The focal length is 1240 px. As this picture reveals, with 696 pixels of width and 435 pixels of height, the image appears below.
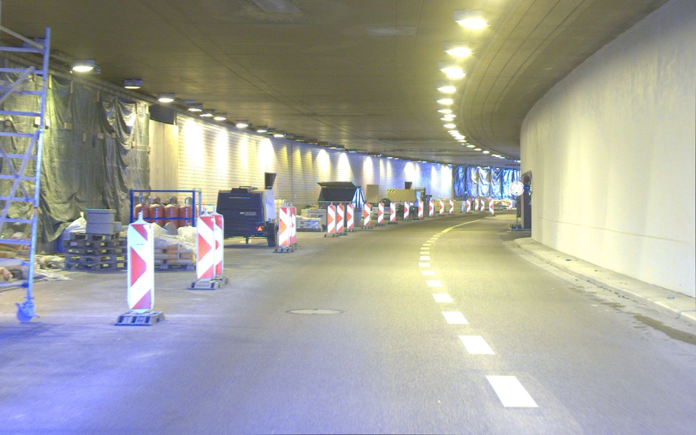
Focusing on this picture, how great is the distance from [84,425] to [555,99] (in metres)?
29.2

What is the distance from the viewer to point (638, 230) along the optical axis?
21791mm

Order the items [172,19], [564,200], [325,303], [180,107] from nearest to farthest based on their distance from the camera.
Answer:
[325,303], [172,19], [564,200], [180,107]

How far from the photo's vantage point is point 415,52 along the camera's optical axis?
83.3ft

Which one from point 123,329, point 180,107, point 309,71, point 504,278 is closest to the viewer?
point 123,329

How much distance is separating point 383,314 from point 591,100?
1309cm

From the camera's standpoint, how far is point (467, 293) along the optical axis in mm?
19528

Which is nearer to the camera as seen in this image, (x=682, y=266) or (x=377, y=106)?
(x=682, y=266)

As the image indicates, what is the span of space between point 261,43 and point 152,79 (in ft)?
28.5

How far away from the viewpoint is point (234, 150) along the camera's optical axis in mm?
48944

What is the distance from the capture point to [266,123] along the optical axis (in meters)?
52.7

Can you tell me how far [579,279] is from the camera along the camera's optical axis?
2274 cm

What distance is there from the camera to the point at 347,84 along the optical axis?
3314cm

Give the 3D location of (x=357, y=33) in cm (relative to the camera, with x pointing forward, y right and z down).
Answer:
(2226, 22, -320)

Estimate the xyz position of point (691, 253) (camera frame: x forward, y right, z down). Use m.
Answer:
(17.91, 4.98, 0.58)

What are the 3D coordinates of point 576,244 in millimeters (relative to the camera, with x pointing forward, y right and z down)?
(30305, 5627, 757)

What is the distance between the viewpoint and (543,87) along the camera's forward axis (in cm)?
3294

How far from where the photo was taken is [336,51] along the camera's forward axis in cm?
2521

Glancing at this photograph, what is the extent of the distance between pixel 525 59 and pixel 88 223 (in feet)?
33.6

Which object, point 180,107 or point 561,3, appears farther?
point 180,107

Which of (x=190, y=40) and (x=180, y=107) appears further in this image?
(x=180, y=107)

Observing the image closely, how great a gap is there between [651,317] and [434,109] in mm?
27349

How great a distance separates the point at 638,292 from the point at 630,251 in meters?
3.97
